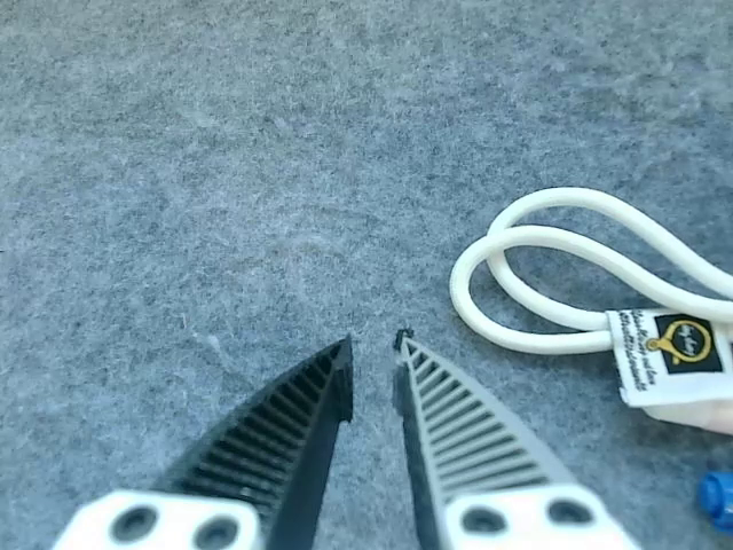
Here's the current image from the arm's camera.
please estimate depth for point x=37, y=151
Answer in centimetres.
20.2 centimetres.
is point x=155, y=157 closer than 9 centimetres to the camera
No.
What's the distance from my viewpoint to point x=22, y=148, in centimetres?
20.4 centimetres.
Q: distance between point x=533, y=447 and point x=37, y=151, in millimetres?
210 millimetres.
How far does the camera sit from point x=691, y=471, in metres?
0.140 metres.
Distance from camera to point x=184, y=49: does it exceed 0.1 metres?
Yes.
